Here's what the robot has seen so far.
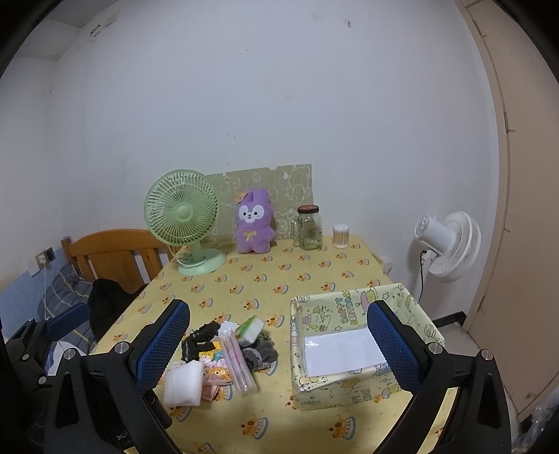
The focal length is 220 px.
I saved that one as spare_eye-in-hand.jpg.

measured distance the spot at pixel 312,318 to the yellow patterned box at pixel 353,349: 9.0 cm.
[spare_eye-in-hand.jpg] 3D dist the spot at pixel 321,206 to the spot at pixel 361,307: 51.6 cm.
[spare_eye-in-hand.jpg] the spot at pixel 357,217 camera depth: 79.3 cm.
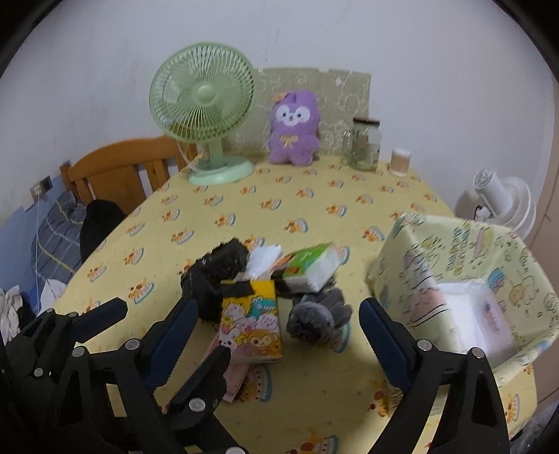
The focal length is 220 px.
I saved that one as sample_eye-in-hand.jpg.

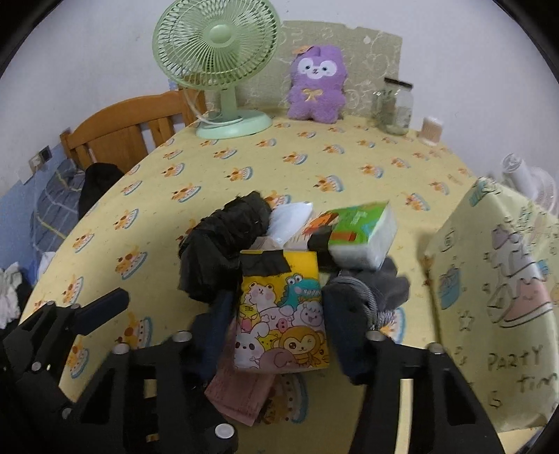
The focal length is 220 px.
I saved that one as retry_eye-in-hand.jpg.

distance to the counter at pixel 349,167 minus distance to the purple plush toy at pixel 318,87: -9.8 cm.
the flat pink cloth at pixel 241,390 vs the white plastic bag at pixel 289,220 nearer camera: The flat pink cloth.
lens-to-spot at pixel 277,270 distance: 12.5 cm.
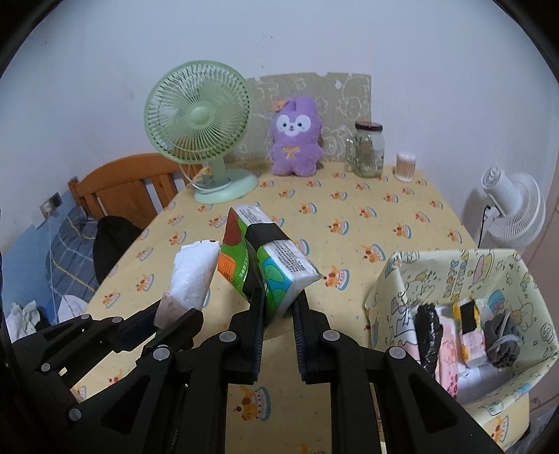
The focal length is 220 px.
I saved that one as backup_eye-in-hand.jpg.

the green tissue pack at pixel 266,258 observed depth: 10.3 cm.
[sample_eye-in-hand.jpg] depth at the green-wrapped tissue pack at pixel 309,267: 17.5 cm.
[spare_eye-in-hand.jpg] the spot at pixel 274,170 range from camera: 74.5 cm.
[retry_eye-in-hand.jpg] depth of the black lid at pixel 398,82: 32.0 cm.
